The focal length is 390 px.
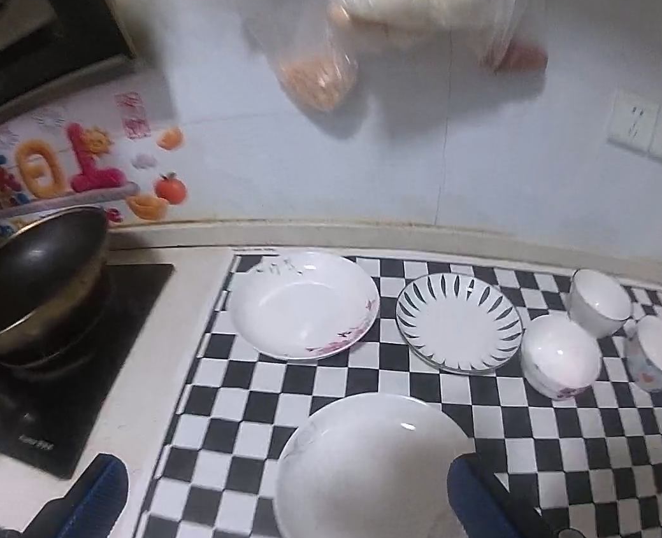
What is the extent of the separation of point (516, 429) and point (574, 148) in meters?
0.435

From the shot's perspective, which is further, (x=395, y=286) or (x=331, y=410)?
(x=395, y=286)

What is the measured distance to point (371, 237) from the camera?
2.160 ft

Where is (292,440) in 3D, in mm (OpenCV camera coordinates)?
(-40, 183, 387)

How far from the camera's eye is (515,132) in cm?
52.4

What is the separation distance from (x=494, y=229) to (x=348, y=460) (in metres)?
0.463

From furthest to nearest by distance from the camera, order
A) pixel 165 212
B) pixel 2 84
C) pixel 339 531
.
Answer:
pixel 165 212 → pixel 2 84 → pixel 339 531

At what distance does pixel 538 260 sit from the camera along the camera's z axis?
643mm

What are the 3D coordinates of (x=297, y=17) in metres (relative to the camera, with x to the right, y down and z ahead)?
(-0.031, -0.329, 0.427)

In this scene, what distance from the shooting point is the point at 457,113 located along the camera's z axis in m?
0.521

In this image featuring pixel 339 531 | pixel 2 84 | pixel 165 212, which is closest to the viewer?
pixel 339 531

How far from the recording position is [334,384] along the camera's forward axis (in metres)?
0.465

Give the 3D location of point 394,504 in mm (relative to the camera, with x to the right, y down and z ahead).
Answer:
(72, 237, 345)

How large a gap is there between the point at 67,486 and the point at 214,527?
20.7 centimetres

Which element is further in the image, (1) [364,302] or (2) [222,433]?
(1) [364,302]

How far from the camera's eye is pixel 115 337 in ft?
1.722

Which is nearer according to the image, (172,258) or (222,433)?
(222,433)

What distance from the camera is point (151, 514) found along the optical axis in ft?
1.073

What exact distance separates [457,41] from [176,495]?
0.668 metres

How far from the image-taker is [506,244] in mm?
636

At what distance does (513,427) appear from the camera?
0.413m

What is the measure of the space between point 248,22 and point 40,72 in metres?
0.305

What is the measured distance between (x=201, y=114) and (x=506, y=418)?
0.604 metres
